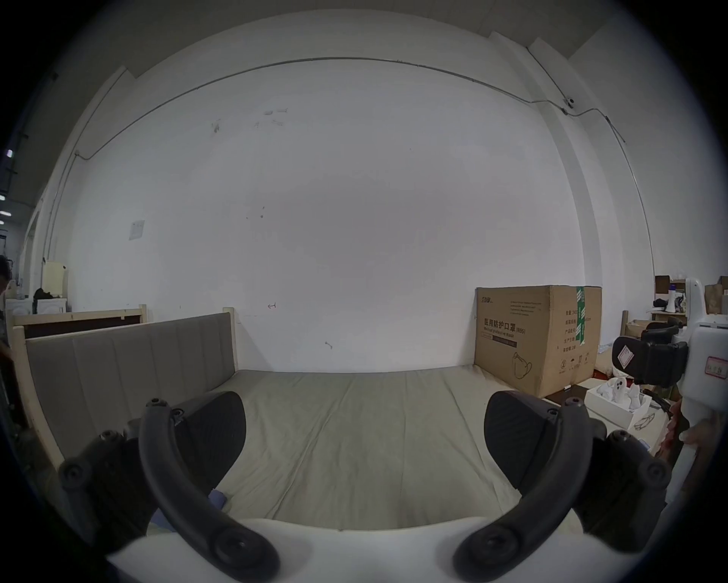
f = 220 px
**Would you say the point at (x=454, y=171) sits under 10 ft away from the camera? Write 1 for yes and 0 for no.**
1

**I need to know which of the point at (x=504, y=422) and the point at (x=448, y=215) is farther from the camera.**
The point at (x=448, y=215)

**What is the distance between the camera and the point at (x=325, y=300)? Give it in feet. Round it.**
About 4 ft

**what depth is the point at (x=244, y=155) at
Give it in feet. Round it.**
About 4 ft

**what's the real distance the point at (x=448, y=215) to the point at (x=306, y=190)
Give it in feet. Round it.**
About 3 ft

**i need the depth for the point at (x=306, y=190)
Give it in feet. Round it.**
About 4 ft

